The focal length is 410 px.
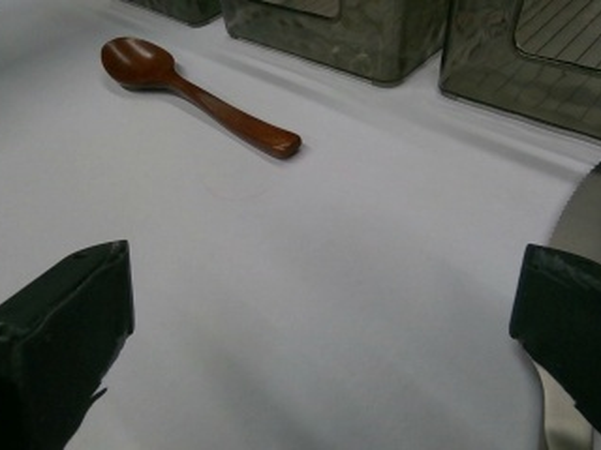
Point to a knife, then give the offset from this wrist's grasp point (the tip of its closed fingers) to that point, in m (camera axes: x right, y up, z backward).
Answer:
[586, 214], offset (0.102, 0.010, -0.042)

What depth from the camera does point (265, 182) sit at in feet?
0.63

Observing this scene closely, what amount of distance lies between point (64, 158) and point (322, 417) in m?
0.20

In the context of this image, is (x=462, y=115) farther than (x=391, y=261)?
Yes

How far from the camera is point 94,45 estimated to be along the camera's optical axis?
0.32 metres

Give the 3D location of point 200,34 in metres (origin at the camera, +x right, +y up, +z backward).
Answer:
(-0.077, 0.147, -0.309)

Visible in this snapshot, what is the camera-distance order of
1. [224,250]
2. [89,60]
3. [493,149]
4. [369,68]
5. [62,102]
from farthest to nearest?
[89,60] → [62,102] → [369,68] → [493,149] → [224,250]

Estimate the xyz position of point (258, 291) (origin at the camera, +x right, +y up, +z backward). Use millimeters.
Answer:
(-16, -25, -153)

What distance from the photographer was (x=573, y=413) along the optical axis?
114 millimetres

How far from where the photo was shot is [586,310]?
0.07m

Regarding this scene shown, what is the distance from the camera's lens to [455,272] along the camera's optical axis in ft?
0.49

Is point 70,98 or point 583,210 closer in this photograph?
point 583,210

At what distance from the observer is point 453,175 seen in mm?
181

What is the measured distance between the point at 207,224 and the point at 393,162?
0.293 feet

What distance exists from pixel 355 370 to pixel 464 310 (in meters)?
0.04

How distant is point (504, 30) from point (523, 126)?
44 millimetres

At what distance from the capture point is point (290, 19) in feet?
0.81

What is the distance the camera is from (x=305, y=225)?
0.17 m
